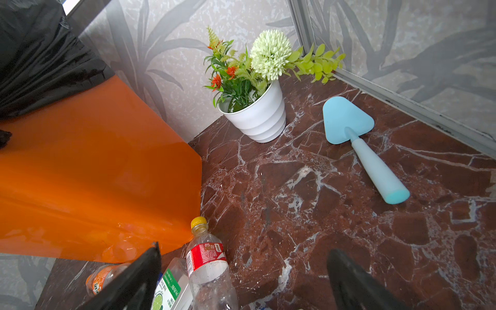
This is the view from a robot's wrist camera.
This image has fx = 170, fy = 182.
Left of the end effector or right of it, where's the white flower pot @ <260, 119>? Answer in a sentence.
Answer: Relative to the end effector, the white flower pot @ <260, 119> falls on the right.
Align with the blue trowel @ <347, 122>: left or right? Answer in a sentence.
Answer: To reach the blue trowel @ <347, 122>, the hand has to go right.
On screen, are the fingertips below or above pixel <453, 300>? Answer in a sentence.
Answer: The fingertips appear above pixel <453, 300> in the image.
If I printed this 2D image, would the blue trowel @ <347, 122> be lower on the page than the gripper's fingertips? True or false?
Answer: False.
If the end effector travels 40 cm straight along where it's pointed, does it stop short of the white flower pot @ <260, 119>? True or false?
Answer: false
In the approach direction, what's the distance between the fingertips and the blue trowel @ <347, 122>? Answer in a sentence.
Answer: Measured along the approach axis, the fingertips are short of the blue trowel @ <347, 122> by 9.4 in.
